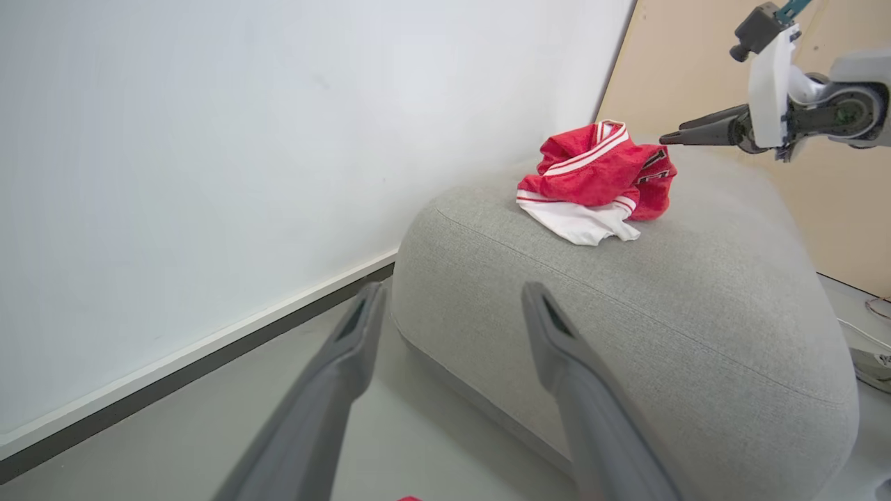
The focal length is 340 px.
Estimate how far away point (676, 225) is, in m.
0.45
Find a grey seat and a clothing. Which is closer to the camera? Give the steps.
Grey seat: at (697, 307), depth ≈ 34.6 cm
Clothing: at (598, 185), depth ≈ 41.6 cm
Compare the depths: 34.6 < 41.6
Closer: grey seat
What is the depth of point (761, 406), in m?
0.30
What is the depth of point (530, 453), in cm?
54.8
